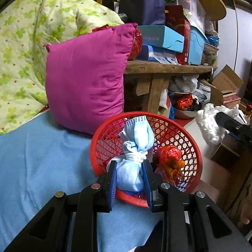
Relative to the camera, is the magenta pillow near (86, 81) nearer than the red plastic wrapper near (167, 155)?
nope
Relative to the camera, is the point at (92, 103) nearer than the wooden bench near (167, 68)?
yep
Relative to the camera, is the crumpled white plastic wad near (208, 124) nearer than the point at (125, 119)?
yep
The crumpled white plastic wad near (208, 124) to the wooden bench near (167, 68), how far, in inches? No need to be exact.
18 in
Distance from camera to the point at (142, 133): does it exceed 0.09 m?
yep
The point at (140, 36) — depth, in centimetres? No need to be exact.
37 cm
